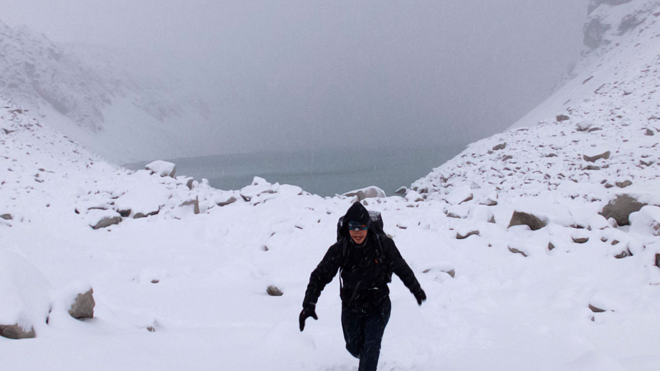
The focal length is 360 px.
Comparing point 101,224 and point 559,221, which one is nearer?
point 559,221

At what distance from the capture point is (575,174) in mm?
15726

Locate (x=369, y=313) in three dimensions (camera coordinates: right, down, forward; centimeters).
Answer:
(37, 123, 342)

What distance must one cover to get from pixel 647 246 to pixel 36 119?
3314cm

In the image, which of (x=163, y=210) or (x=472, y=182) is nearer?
(x=163, y=210)

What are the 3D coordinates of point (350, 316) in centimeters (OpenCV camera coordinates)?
(19, 128, 348)

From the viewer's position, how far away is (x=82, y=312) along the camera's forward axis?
4091mm

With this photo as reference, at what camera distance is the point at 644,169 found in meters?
14.4

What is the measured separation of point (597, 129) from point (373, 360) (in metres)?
24.6

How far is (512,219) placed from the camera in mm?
9097

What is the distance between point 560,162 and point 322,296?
1620 centimetres

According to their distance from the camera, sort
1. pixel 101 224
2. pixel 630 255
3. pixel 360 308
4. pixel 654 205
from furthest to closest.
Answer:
1. pixel 101 224
2. pixel 654 205
3. pixel 630 255
4. pixel 360 308

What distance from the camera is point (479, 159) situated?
76.9 ft

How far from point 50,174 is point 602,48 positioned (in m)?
73.6

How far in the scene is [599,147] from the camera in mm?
18275

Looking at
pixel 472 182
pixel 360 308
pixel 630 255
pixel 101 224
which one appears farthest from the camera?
pixel 472 182

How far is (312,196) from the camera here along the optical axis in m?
13.2

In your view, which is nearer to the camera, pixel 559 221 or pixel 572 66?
pixel 559 221

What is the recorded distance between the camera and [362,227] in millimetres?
3219

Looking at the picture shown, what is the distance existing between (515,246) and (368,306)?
572 cm

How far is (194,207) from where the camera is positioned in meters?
12.4

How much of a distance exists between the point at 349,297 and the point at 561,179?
15488 millimetres

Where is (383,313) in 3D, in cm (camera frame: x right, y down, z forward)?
(51, 123, 342)
